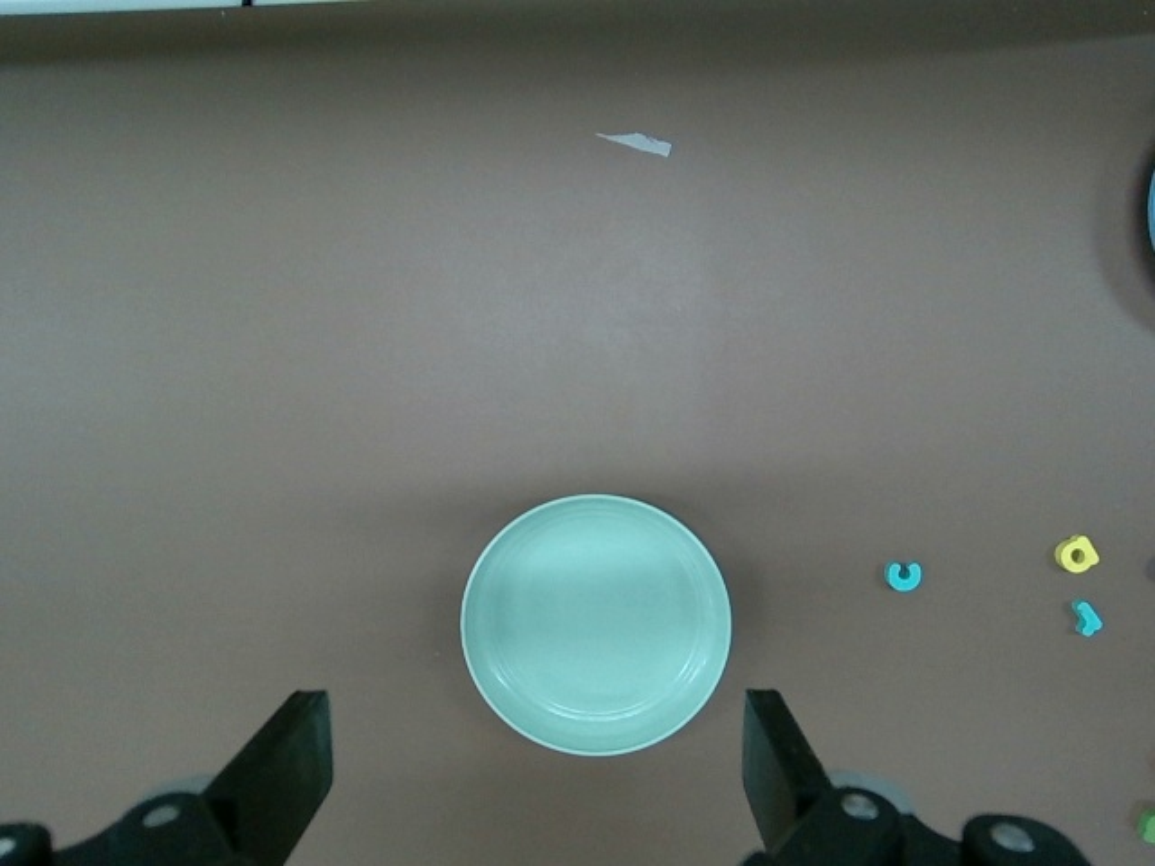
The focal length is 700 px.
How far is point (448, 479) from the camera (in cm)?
52.8
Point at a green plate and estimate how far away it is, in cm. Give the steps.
Pixel: (596, 608)
Edges: (461, 625), (729, 625)
Apparent size = 729 - 461 = 268 px
Real size ≈ 19.6 cm
Depth = focal length * real size / apparent size = 700 * 19.6 / 268 = 51.2 cm
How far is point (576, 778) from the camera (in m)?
0.544
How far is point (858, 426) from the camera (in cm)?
51.8
